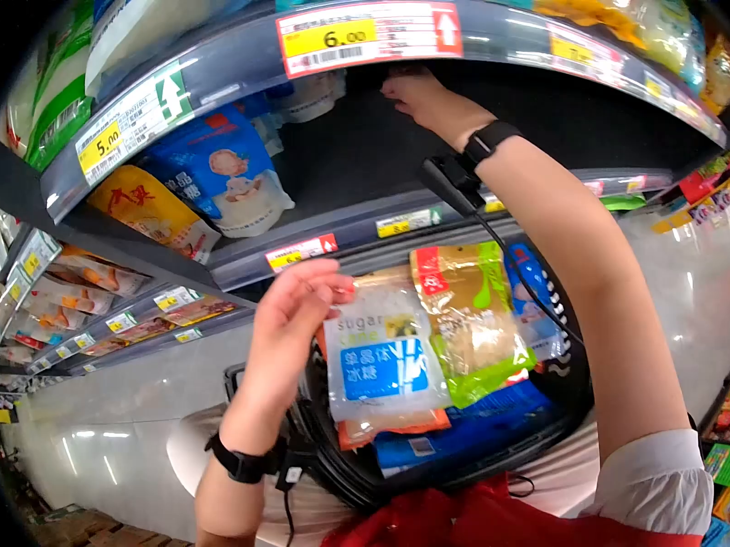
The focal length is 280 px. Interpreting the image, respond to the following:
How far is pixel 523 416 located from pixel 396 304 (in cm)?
27.9

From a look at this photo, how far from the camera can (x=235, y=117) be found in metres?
0.185

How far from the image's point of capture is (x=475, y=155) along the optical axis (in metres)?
0.218

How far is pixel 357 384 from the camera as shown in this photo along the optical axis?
1.136 feet

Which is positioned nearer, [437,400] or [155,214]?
[155,214]

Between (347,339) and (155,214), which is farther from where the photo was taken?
(347,339)

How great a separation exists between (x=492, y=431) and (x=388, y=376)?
0.185 m

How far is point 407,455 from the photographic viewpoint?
1.061 ft

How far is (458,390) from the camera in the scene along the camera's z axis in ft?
1.098

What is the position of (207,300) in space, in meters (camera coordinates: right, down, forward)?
(-0.370, 0.057, 0.585)

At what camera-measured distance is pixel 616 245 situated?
139 mm

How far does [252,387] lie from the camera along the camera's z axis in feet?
0.625

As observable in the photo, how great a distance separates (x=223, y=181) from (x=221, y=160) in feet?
0.109

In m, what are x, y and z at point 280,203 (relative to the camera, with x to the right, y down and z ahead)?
(-0.115, -0.094, 0.360)

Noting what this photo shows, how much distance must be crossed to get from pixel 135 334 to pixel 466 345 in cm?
85.0

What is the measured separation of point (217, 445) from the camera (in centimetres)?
19.0

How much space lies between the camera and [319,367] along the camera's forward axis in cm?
42.5

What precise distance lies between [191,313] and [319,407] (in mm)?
449

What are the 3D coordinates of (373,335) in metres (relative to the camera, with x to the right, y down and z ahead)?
(0.011, 0.083, 0.371)

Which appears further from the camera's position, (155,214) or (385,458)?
(385,458)

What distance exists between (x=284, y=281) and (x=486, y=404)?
37.4 cm
